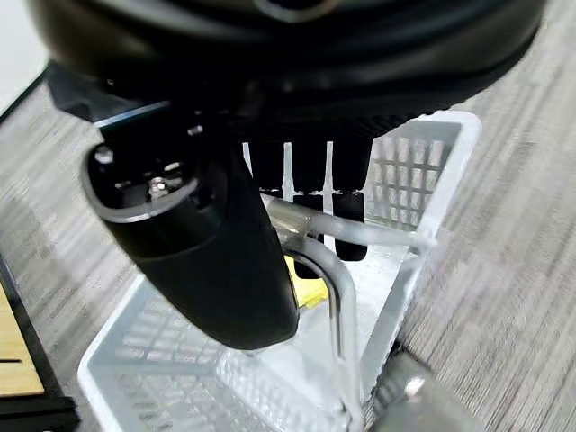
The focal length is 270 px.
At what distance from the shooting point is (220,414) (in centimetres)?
30.4

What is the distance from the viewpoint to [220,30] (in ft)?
0.14

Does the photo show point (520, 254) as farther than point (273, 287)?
Yes

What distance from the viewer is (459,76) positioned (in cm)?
5.2

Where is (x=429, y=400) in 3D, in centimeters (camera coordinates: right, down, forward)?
(25.3, 31.1, 48.2)

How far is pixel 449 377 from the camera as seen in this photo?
48.7cm

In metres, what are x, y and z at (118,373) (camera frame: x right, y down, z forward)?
(-0.169, 0.148, 0.272)

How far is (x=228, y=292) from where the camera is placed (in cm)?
7.0

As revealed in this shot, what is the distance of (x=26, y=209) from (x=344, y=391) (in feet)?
5.16

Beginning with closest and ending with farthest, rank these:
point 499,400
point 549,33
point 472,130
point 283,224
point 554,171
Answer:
point 283,224, point 472,130, point 499,400, point 554,171, point 549,33

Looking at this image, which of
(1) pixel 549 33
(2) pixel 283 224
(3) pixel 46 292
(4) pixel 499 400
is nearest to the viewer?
(2) pixel 283 224

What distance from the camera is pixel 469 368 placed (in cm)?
48.3

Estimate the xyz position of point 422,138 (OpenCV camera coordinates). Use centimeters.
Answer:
(11.7, -7.5, 23.5)

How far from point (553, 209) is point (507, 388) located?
358 millimetres

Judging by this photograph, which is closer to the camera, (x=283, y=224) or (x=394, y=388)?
(x=283, y=224)

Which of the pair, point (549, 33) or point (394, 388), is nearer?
point (394, 388)

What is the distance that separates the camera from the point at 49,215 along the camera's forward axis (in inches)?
43.42

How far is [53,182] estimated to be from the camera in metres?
1.20

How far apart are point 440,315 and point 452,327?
0.088ft

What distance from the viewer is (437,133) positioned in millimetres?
228

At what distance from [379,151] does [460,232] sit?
400mm

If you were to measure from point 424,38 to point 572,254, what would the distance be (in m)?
0.69

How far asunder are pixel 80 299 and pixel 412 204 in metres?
1.02
